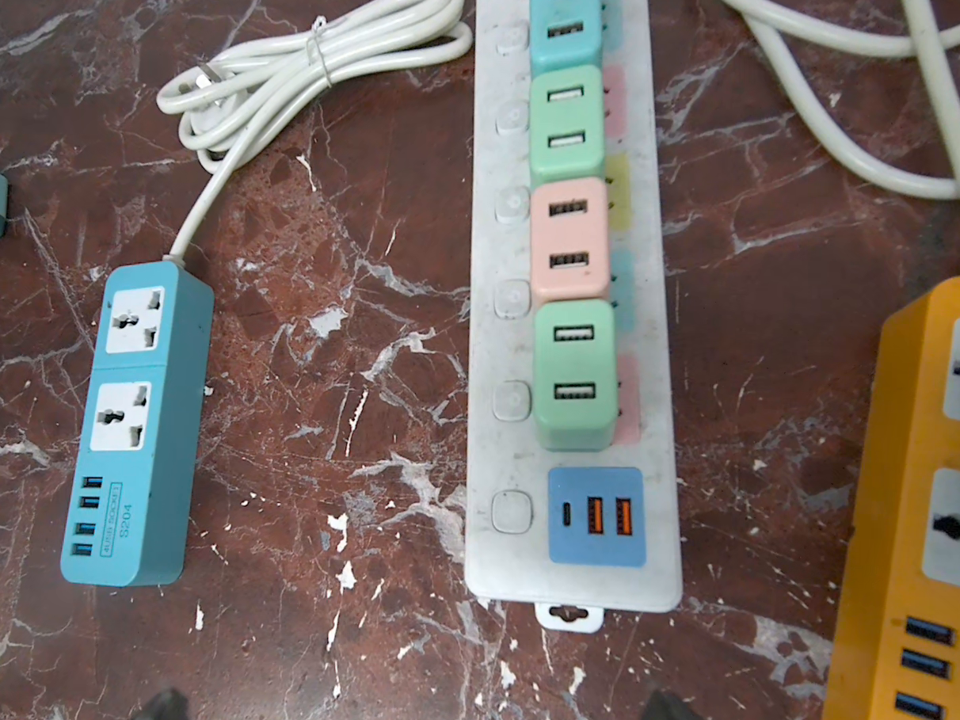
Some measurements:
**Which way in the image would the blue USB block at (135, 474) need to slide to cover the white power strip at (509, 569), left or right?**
Right

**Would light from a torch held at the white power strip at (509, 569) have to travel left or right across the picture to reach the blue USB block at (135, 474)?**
Left

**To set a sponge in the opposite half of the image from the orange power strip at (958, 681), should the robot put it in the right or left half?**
Left

